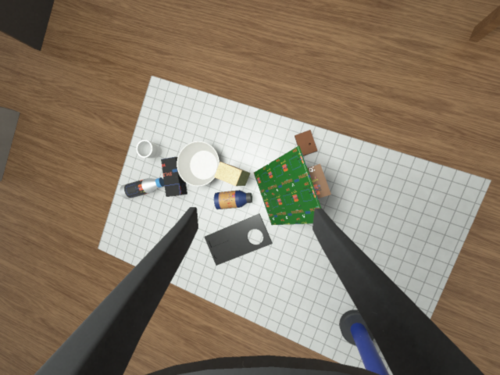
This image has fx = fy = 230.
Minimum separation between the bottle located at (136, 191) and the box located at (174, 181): 0.018 meters
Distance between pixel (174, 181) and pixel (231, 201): 0.183 meters
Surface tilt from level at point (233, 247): 0°
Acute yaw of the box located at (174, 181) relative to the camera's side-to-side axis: 82°
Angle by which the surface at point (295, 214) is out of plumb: 34°
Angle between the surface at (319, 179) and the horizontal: 0°
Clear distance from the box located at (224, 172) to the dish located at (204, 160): 0.019 meters
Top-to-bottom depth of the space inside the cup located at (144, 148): 0.060 meters
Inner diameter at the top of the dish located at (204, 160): 0.125 meters
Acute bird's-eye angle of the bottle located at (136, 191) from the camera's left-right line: 14°
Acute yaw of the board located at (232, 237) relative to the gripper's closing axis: 24°
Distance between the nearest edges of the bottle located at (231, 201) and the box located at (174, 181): 0.101 meters
